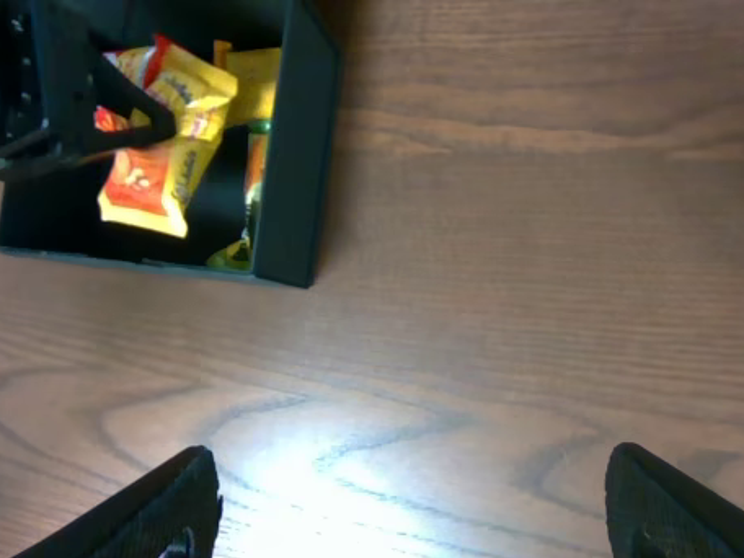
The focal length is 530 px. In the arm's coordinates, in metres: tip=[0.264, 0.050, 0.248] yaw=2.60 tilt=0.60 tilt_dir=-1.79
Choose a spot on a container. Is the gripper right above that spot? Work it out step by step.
Container: at (53, 227)
Where the gripper would land: (491, 396)
Offset right in the image ≈ -0.314 m
Offset up in the image ≈ 0.118 m
Image right, in the arm's axes = (cos(yaw), sin(yaw)) = (cos(2.60), sin(2.60)) = (-0.857, 0.516)
Image up, in the arm's axes = (-sin(yaw), cos(yaw)) = (-0.516, -0.857)
Move = offset right × image right + offset up × image up = -0.314 × (-0.857, 0.516) + 0.118 × (-0.516, -0.857) = (0.208, -0.263) m
Goal = tip + move = (0.264, 0.050) + (0.208, -0.263) = (0.472, -0.213) m
Length of the move = √(0.208² + (-0.263)²) = 0.335 m
Lined up (within 0.02 m)? 0.335 ≥ 0.02, so no
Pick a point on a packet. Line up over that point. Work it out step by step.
Packet: at (157, 172)
Where the gripper would land: (491, 396)
Offset right in the image ≈ -0.191 m
Offset up in the image ≈ 0.135 m
Image right, in the arm's axes = (cos(yaw), sin(yaw)) = (cos(2.60), sin(2.60)) = (-0.857, 0.516)
Image up, in the arm's axes = (-sin(yaw), cos(yaw)) = (-0.516, -0.857)
Move = offset right × image right + offset up × image up = -0.191 × (-0.857, 0.516) + 0.135 × (-0.516, -0.857) = (0.094, -0.214) m
Goal = tip + move = (0.264, 0.050) + (0.094, -0.214) = (0.358, -0.164) m
Length of the move = √(0.094² + (-0.214)²) = 0.234 m
Lined up before the move (within 0.02 m)? 0.234 ≥ 0.02, so no
